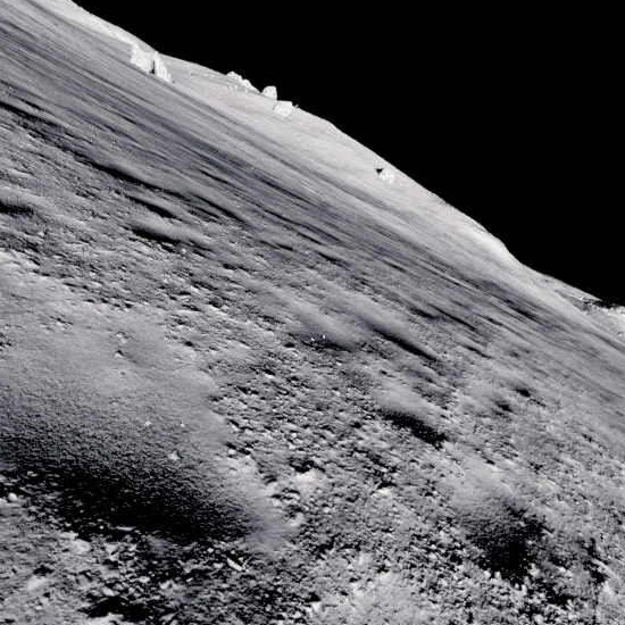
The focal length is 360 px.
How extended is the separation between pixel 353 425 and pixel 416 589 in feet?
3.53

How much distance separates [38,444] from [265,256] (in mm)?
4170

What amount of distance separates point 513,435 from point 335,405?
2483mm

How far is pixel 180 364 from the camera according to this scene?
7.67 ft

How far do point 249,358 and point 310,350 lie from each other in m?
0.80

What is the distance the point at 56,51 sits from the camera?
60.9 feet

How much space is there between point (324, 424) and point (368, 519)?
68 cm

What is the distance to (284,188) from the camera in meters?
15.4

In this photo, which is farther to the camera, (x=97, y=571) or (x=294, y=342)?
(x=294, y=342)

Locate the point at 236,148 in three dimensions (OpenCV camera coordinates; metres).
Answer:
(-4.62, -10.01, 21.74)

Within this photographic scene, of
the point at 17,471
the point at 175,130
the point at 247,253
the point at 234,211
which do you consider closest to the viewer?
the point at 17,471

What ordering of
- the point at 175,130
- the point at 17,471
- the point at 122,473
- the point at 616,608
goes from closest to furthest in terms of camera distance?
the point at 17,471 → the point at 122,473 → the point at 616,608 → the point at 175,130

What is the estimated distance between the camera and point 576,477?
4005 millimetres

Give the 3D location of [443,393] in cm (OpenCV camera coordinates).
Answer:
(148, 91, 418)

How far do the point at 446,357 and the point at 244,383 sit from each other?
12.6 feet

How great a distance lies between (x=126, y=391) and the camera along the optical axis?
1928 millimetres

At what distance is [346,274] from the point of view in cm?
696

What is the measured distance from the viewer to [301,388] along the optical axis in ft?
9.27

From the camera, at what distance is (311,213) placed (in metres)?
12.5

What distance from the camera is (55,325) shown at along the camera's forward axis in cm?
207

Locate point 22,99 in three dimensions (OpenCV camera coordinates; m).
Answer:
(-5.24, -3.85, 6.30)

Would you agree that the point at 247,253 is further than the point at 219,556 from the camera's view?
Yes

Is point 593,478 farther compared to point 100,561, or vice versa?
point 593,478
